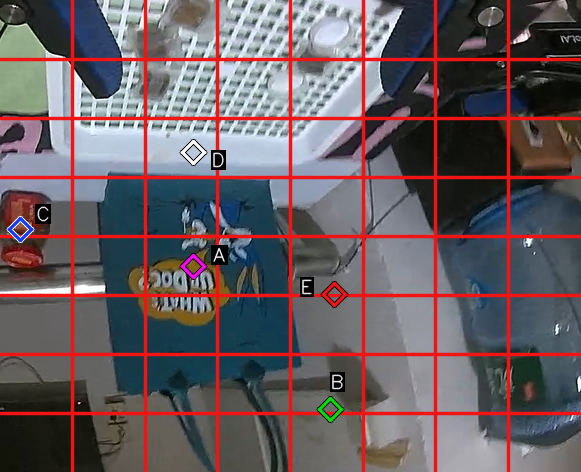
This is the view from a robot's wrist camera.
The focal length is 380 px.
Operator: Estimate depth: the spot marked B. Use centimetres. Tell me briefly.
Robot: Somewhere near 79.6 centimetres.
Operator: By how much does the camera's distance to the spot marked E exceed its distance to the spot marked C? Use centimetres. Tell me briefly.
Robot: 33.9 centimetres farther.
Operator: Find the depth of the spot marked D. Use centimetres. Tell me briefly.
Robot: Its depth is about 42.4 centimetres.
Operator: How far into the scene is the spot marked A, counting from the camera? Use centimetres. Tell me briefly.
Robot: 53.2 centimetres, roughly.
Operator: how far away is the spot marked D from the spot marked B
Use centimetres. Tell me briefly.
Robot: 65.0 centimetres or so.
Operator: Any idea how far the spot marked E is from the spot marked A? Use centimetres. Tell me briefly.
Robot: Looks like 34.2 centimetres.
